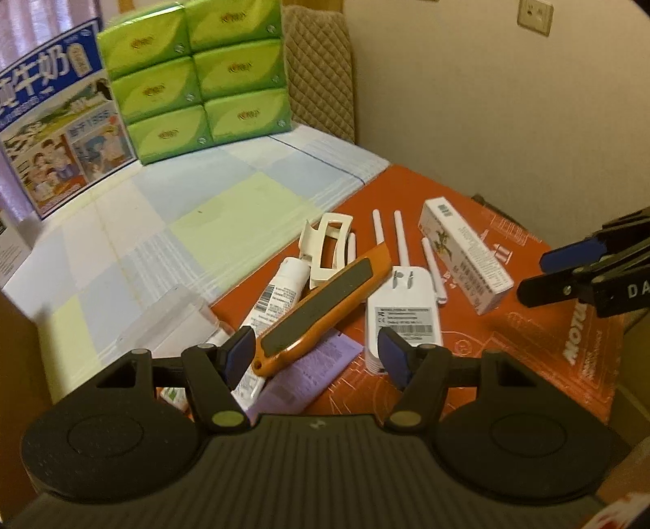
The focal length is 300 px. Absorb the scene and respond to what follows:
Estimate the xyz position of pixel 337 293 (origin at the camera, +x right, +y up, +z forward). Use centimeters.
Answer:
(1.5, -2.7, 22.9)

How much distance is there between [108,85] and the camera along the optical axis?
33.4 cm

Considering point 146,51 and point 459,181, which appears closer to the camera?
point 146,51

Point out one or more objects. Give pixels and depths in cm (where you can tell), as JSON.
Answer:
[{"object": "long white box", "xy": [466, 261], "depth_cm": 25.5}, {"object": "red cardboard", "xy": [527, 346], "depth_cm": 22.7}, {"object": "quilted cushion", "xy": [321, 69], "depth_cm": 70.3}, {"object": "pastel checked cloth", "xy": [183, 220], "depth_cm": 34.8}, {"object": "milk carton box", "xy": [53, 134]}, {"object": "clear plastic box", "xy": [170, 322]}]

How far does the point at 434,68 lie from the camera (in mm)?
669

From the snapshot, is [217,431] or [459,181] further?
[459,181]

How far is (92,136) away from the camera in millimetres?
367

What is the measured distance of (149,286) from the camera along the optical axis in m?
0.285

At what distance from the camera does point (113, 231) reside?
340 mm

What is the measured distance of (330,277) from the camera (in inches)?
10.19

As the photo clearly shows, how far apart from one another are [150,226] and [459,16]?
82.8 cm

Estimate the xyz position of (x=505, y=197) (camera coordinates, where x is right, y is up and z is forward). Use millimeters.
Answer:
(555, 180, 763)

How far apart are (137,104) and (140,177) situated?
120mm

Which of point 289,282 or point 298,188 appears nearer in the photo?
point 289,282

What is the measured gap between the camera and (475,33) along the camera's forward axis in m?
0.526

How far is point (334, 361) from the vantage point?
0.740 ft

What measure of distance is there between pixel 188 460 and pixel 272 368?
0.168m

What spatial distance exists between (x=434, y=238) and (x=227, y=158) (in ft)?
1.051
